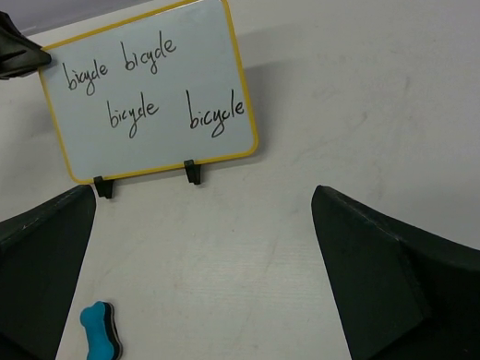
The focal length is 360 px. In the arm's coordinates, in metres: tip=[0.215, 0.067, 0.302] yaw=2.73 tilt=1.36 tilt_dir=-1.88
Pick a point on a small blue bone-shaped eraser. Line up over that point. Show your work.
Small blue bone-shaped eraser: at (97, 318)
Spot straight below the gripper: (308, 273)
Offset right in the image ≈ -0.259 m
Offset up in the image ≈ -0.045 m
Image right, in the arm's axes = (cos(yaw), sin(yaw)) = (cos(2.73), sin(2.73)) = (-0.916, 0.400)
Image up, in the arm's axes = (-sin(yaw), cos(yaw)) = (-0.400, -0.916)
Move = offset right × image right + offset up × image up = -0.259 × (-0.916, 0.400) + (-0.045) × (-0.400, -0.916) = (0.255, -0.062) m
Target = tip + move = (0.215, 0.067) + (0.255, -0.062) = (0.470, 0.005) m
Length of the move = √(0.255² + (-0.062)²) = 0.262 m
Lined up already (within 0.02 m)? 0.262 ≥ 0.02, so no
